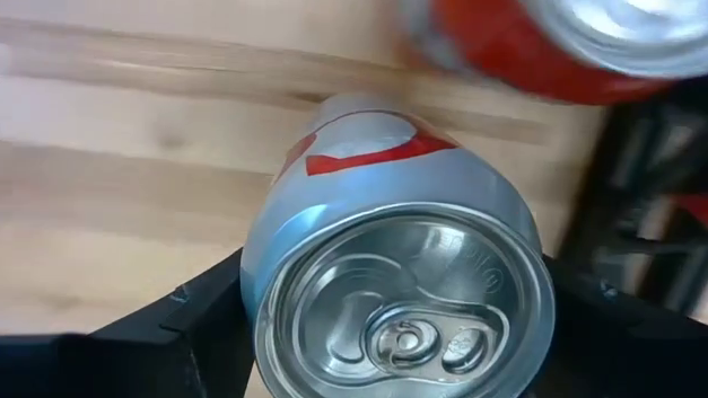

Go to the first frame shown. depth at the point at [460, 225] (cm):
7
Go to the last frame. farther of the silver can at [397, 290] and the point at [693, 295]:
point at [693, 295]
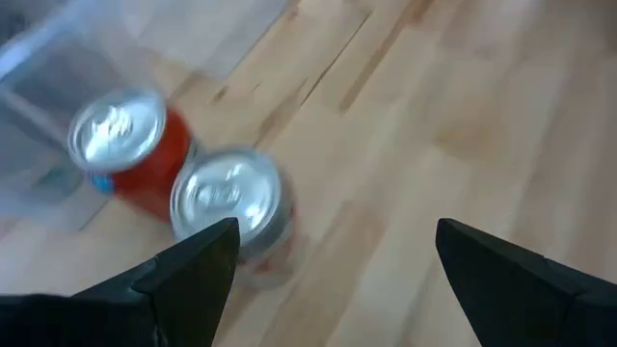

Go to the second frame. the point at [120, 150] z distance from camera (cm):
16
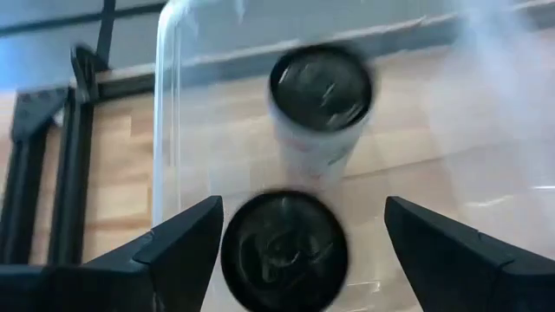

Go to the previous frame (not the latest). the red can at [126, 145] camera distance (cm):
17
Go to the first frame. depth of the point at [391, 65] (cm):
17
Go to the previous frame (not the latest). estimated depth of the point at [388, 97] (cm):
33
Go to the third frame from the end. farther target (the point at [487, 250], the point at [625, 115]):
point at [625, 115]
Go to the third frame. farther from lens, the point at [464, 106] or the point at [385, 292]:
point at [464, 106]
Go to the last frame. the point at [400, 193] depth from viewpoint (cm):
28
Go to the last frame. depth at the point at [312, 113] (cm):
14
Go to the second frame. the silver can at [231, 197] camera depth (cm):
15
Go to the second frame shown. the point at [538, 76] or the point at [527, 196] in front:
point at [527, 196]
